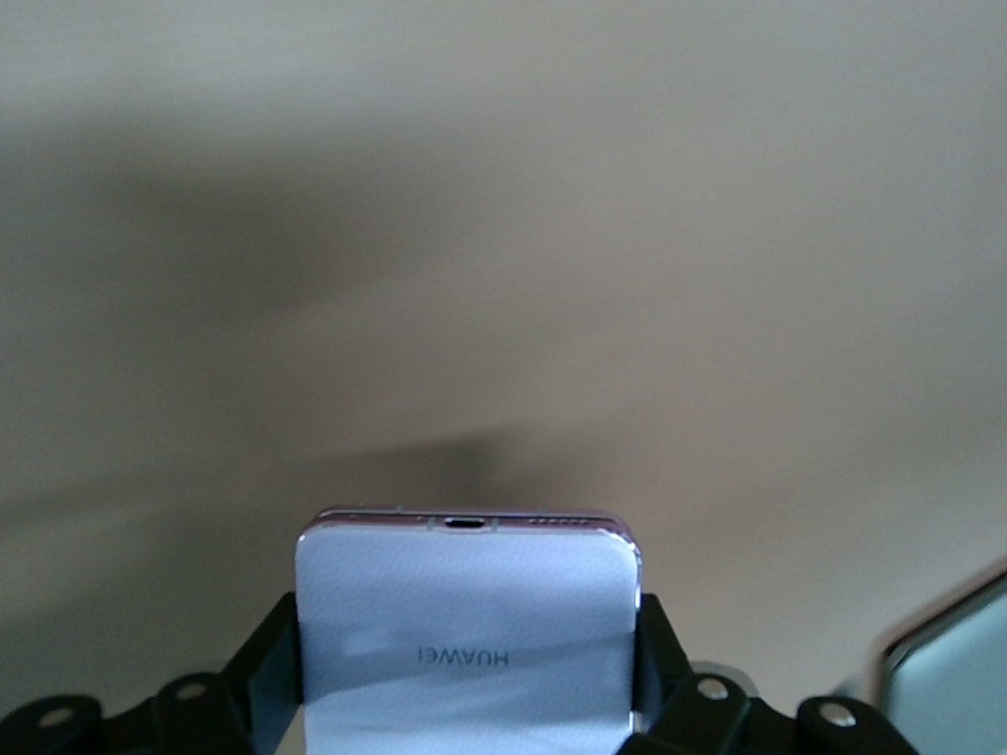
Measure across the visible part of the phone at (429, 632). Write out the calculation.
Real size: about 7.4 cm
Edge pixels: (301, 632), (633, 632)
Size in the image = 633 - 301 = 332 px
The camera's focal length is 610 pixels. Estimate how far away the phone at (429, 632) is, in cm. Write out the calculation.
Distance = focal length * real size / size in the image = 610 * 7.4 / 332 = 13.6 cm
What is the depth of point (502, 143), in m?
0.17
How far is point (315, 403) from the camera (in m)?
0.17
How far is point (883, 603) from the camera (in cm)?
36.2
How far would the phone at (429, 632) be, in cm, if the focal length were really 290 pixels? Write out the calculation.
Distance = focal length * real size / size in the image = 290 * 7.4 / 332 = 6.5 cm
